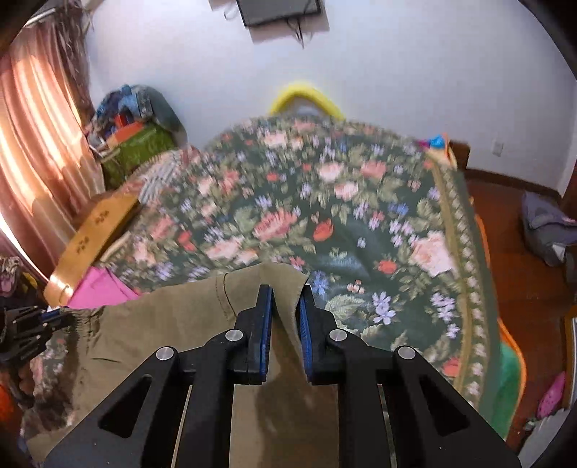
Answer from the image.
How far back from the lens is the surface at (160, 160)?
89.5 centimetres
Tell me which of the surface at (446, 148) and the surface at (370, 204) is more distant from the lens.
the surface at (446, 148)
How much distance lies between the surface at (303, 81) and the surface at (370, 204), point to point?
109.6 centimetres
